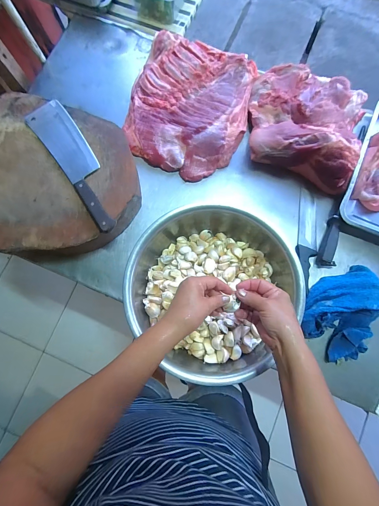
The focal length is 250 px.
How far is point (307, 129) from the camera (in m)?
0.61
